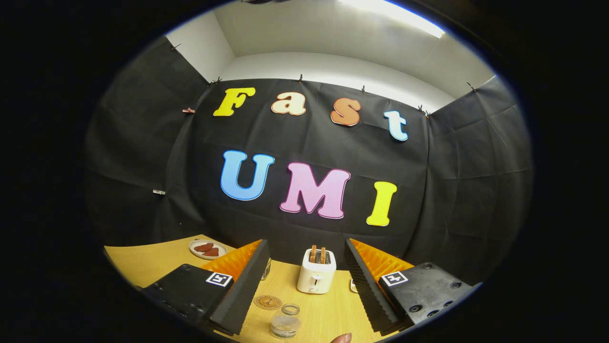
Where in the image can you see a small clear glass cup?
(290, 309)

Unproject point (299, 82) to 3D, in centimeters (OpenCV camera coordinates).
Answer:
(-7.6, -81.5, 95.5)

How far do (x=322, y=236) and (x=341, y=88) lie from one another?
1.114 metres

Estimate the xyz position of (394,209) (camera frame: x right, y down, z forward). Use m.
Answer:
(0.491, 0.208, 0.786)

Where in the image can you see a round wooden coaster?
(268,302)

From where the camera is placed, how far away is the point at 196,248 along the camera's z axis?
1.727 feet

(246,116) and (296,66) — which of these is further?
(296,66)

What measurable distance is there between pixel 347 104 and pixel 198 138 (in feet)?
3.506

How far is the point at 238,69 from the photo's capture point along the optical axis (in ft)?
3.452

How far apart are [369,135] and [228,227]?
104.6cm

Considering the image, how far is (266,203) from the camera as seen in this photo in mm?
791

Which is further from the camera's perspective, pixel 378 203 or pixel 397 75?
pixel 397 75

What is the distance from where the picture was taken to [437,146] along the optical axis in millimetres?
819

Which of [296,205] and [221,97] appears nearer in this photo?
[296,205]

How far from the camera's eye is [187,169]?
84.3cm

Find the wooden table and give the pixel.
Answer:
(328, 314)

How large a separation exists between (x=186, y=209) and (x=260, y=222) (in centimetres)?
57.2

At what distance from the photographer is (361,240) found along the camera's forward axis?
754mm

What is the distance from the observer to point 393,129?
0.874 metres

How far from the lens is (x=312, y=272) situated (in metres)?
0.408

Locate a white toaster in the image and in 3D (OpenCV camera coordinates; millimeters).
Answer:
[316,277], at (23, 362, 398)
